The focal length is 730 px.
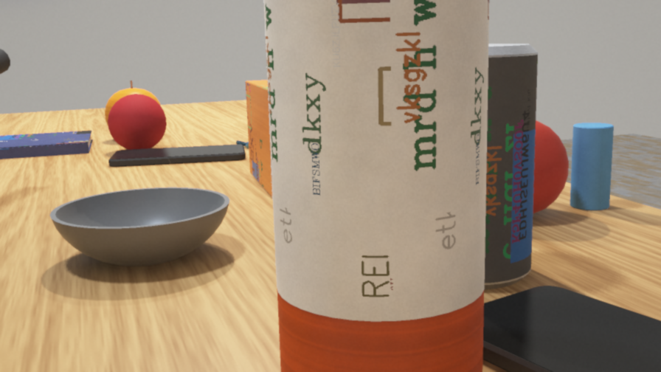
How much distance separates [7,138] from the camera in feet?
2.949

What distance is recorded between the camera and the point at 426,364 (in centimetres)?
23.7

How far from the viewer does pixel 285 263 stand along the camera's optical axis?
249 millimetres

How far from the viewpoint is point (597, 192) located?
51.9 centimetres

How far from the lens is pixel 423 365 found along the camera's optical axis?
0.237 metres

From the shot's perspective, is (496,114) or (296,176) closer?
(296,176)

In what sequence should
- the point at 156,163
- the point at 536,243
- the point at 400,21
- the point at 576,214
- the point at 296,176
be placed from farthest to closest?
the point at 156,163
the point at 576,214
the point at 536,243
the point at 296,176
the point at 400,21

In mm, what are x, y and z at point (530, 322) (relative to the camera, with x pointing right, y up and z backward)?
(85, -58, -307)

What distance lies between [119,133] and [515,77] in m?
0.577

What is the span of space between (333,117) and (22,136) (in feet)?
2.589

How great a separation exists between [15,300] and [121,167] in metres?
0.386

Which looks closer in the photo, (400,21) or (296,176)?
(400,21)

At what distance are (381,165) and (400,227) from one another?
0.067ft

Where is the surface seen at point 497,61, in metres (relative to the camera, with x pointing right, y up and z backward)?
(0.079, 0.059, -0.343)

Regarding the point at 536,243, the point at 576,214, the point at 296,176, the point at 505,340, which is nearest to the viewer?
the point at 296,176

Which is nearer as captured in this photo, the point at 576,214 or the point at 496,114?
the point at 496,114

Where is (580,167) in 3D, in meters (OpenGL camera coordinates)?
(0.179, 0.013, -0.521)

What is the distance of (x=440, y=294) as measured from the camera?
0.234 meters

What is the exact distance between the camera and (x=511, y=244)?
1.200ft

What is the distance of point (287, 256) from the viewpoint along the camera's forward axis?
0.246m

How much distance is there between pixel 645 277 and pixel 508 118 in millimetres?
117

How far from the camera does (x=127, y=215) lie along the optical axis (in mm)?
480

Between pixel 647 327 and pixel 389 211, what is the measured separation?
144mm
